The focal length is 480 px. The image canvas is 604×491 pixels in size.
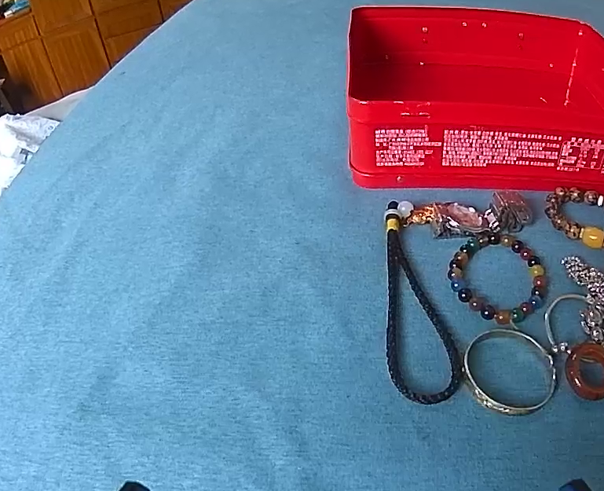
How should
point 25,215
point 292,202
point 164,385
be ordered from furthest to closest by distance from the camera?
point 25,215 > point 292,202 > point 164,385

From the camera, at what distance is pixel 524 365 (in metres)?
0.202

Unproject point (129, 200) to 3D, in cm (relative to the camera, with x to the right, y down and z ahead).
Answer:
(-12.8, -3.8, 34.7)

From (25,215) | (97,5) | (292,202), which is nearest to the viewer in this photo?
(292,202)

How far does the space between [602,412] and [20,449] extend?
0.950 ft

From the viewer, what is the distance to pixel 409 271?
25.0 cm

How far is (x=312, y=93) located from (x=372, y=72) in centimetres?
7.0

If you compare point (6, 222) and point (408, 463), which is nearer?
point (408, 463)

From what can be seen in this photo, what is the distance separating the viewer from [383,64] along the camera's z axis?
467mm

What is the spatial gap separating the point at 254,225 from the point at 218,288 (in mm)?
53

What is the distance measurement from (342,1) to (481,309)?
0.628m

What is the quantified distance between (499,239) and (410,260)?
2.14 inches

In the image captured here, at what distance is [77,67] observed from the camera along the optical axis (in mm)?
2341

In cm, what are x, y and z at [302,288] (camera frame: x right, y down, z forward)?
(0.0, 2.3, 25.4)

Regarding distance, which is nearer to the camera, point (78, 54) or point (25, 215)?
point (25, 215)

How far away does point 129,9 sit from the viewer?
211.9 centimetres

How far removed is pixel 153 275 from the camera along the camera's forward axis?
28.1 centimetres

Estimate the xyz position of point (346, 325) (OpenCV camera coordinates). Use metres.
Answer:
(0.022, 0.039, 0.233)

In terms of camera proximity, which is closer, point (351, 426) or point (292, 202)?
point (351, 426)

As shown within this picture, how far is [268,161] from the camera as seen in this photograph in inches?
13.93

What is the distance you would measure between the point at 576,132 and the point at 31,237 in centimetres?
39.2

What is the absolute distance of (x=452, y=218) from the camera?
269mm

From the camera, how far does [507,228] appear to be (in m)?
0.270
